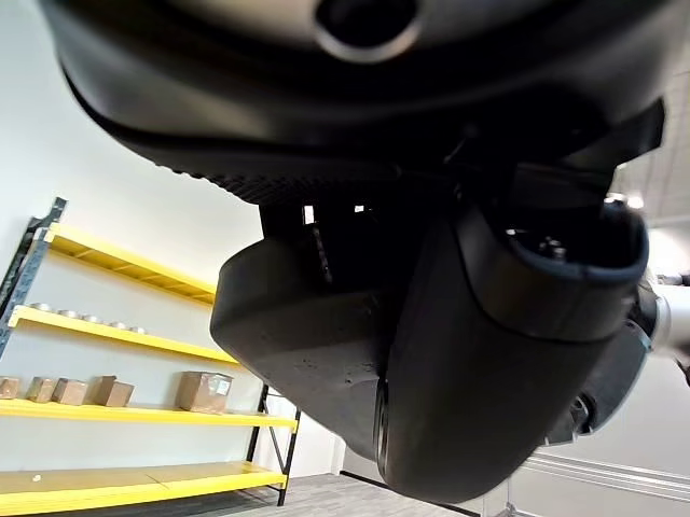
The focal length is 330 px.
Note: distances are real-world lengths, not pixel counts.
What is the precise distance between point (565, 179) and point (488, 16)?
0.032 meters

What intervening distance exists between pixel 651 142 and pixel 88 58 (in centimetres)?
10.0

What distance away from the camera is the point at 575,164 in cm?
6.2

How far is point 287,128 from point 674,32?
63 millimetres

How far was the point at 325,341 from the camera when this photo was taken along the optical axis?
9.5 centimetres

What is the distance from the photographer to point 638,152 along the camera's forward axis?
0.064 meters

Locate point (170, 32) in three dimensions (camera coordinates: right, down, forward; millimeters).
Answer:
(-28, -36, 49)

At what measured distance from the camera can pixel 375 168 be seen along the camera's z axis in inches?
2.63

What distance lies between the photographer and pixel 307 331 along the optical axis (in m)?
0.093

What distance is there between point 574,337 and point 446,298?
24 mm

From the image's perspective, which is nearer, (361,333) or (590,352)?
(590,352)

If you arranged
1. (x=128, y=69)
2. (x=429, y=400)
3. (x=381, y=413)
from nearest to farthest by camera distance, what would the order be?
(x=128, y=69)
(x=429, y=400)
(x=381, y=413)

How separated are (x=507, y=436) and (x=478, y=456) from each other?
11 mm

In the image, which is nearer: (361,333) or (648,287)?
(361,333)

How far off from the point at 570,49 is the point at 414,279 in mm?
50

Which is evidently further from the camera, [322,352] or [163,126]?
[322,352]

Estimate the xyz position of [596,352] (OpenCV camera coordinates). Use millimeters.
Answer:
(47, 15, 64)

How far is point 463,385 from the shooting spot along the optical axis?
7.4 cm

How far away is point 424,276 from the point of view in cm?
7.6

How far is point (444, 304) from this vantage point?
7.0 centimetres

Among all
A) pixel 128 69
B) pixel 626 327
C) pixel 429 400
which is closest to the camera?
pixel 128 69

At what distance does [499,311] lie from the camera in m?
0.061

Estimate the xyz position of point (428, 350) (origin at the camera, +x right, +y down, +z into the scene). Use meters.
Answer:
(0.017, 0.018, 0.077)
